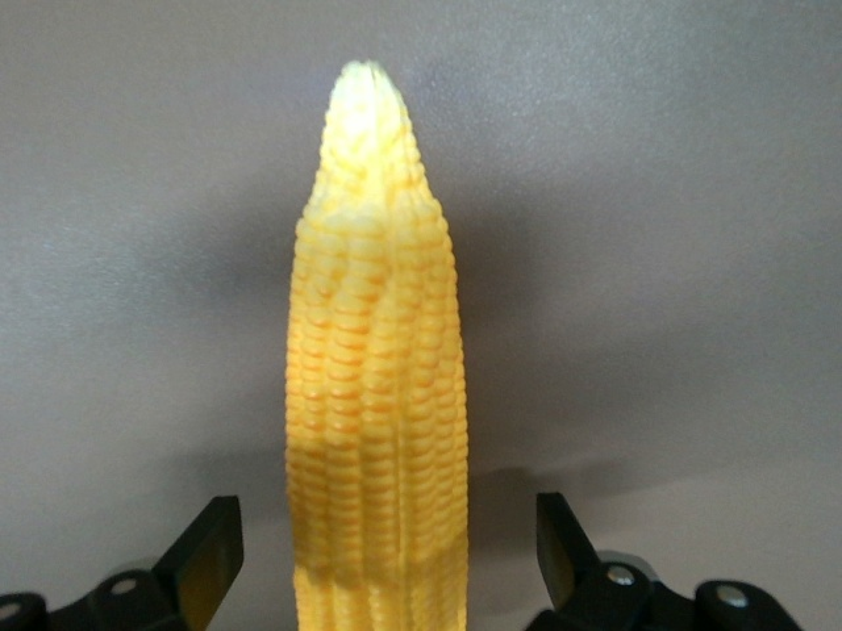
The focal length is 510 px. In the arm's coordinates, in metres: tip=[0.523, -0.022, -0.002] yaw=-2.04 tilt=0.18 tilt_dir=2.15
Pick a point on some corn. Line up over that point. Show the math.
Corn: pixel (375, 395)
Going straight down, the gripper lands at: (390, 502)
Offset right in the picture: about 0.002 m
Offset up in the picture: about 0.050 m
Picture right, in the arm's axes = (cos(yaw), sin(yaw)) = (cos(-2.04), sin(-2.04)) = (-0.452, -0.892)
Picture up, in the arm's axes = (-sin(yaw), cos(yaw)) = (0.892, -0.452)
Move = offset right * picture right + offset up * picture up = 0.002 * (-0.452, -0.892) + 0.050 * (0.892, -0.452) = (0.044, -0.024) m
New position = tip + move = (0.523, -0.022) + (0.044, -0.024) = (0.567, -0.046) m
Length of the move = sqrt(0.044^2 + (-0.024)^2) = 0.050 m
Lined up before the move (within 0.02 m)? 0.050 >= 0.02, so no
